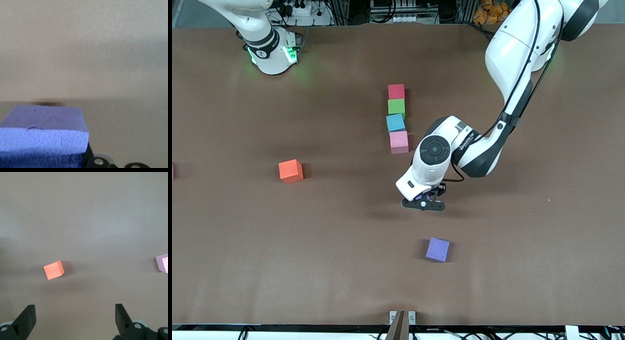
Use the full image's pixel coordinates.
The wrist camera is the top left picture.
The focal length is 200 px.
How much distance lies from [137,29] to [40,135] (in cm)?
14.6

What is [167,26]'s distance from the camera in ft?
0.701

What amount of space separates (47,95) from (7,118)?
75 millimetres

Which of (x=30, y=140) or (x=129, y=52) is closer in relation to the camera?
(x=30, y=140)

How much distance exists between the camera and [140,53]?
8.42 inches

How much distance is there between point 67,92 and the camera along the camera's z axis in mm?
208

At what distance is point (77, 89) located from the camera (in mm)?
209

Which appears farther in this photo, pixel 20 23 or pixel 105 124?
pixel 105 124

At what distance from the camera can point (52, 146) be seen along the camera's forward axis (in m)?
0.123

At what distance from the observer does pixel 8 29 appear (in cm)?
18.5

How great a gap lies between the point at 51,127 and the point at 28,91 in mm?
84

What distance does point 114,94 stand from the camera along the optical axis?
0.218 meters

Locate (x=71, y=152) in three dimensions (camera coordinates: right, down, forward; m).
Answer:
(-0.008, 0.042, 0.126)

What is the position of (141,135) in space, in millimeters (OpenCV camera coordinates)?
(62, 56, 232)

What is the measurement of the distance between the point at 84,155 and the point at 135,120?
11.1 centimetres

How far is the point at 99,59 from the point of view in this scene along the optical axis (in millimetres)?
207

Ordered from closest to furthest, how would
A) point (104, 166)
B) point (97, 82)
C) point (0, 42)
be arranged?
point (104, 166), point (0, 42), point (97, 82)

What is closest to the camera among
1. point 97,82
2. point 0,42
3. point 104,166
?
point 104,166

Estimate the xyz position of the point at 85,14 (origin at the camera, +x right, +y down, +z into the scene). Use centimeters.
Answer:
(0.1, -6.8, 19.6)

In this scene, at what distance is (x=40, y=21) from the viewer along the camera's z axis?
0.622 ft

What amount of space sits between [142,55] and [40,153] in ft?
0.475

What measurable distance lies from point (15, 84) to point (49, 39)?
0.057m
